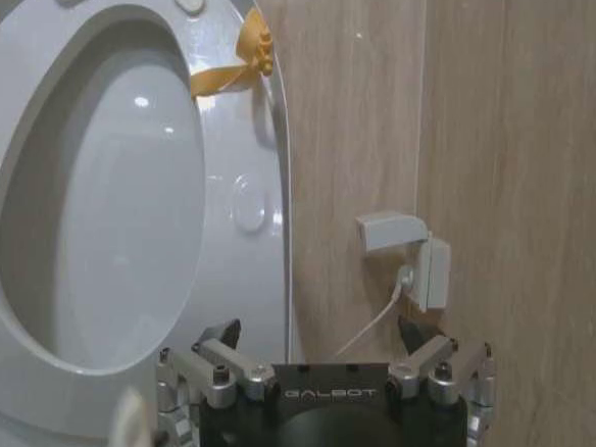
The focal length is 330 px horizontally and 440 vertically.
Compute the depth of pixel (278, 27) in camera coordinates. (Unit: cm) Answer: 58.8
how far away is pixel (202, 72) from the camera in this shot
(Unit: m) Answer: 0.346
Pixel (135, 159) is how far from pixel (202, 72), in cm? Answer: 11.4
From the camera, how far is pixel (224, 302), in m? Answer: 0.301
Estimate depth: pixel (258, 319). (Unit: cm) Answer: 30.4
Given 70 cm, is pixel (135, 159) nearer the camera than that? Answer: Yes.
